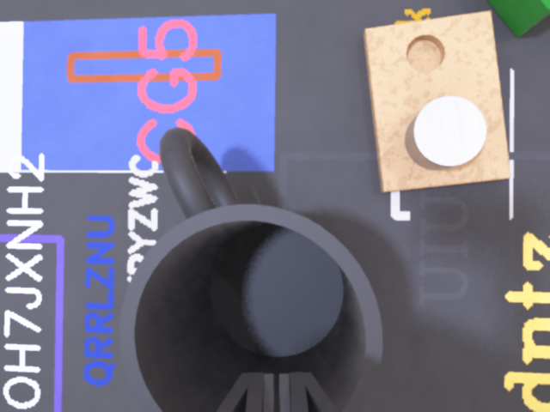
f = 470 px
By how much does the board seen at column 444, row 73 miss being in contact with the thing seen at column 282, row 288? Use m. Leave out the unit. 0.028
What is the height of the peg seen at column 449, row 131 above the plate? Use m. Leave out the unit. 0.021
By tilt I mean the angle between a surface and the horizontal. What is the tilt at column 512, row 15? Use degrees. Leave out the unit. 90
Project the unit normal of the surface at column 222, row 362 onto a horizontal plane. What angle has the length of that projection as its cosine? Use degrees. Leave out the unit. 2
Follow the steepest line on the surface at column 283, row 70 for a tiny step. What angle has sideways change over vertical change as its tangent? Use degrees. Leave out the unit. 90
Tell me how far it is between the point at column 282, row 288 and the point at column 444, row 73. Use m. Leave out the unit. 0.113
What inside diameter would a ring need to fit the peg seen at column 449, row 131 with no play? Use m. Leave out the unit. 0.025
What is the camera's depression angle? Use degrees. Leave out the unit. 84
